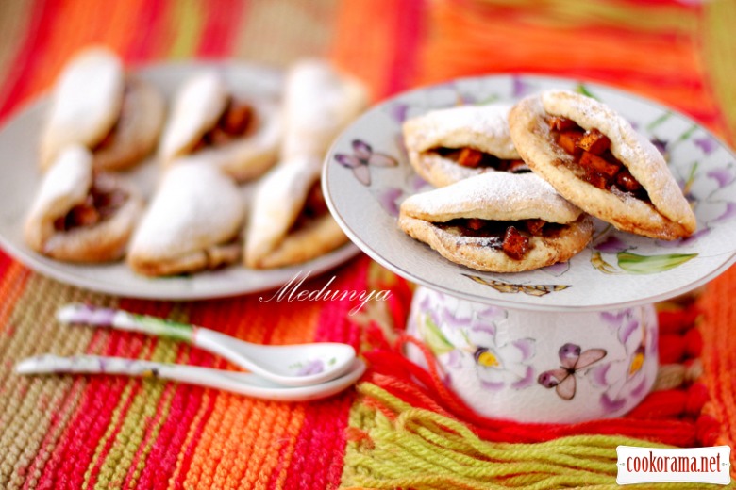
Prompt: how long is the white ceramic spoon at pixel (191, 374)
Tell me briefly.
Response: 13.5 cm, roughly.

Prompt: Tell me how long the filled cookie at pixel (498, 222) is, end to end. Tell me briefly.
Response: Probably 6.8 cm.

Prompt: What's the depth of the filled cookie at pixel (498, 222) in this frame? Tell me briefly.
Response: It's 40.3 cm away.

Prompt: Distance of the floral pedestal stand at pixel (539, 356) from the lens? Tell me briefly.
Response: The camera is 40.6 cm from the floral pedestal stand at pixel (539, 356).

